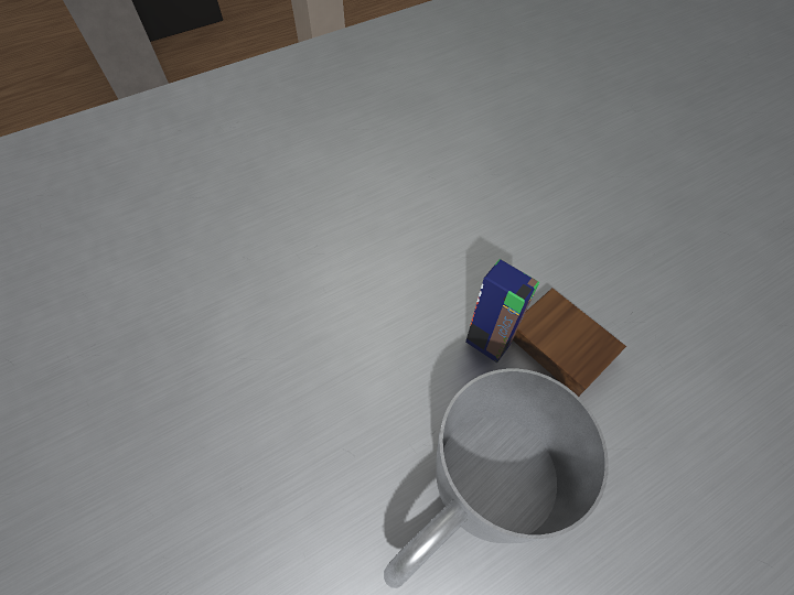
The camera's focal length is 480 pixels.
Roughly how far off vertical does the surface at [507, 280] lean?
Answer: 90°
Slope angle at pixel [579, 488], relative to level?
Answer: 87°
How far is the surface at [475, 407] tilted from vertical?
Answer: 4°
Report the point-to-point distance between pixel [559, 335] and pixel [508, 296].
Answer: 7.1 cm
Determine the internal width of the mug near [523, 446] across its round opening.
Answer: 7.0 cm
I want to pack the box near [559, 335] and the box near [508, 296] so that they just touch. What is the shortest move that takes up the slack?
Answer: 0.4 cm
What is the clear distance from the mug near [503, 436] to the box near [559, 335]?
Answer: 3.5 cm
